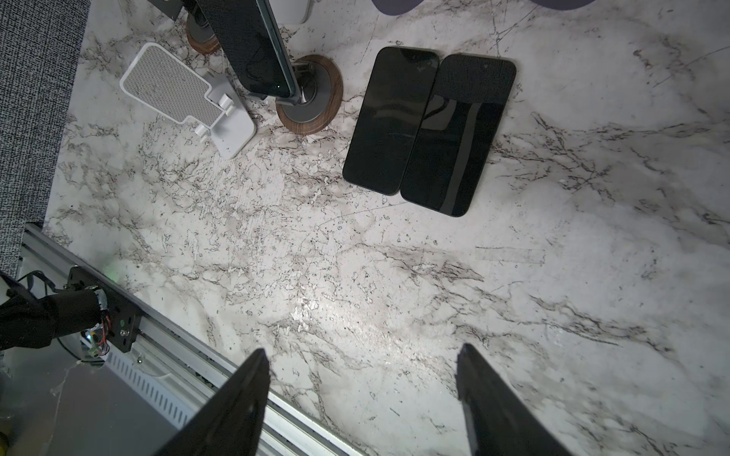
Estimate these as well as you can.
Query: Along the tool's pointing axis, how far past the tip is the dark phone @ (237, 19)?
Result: Around 20.6 centimetres to go.
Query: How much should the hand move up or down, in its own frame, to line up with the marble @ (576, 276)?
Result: Move the gripper 5.5 centimetres down.
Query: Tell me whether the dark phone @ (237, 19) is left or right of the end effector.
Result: Going by the photo, left.
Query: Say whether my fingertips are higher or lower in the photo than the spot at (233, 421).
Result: In the photo, the fingertips appear higher than the spot at (233, 421).
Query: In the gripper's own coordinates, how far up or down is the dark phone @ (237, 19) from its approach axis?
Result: Move 13.2 centimetres up.
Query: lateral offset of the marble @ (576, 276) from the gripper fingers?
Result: Something like 19.7 centimetres to the right.
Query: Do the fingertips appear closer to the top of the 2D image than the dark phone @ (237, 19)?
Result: No.
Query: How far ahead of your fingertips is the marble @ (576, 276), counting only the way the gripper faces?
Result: About 11.5 centimetres, forward only.
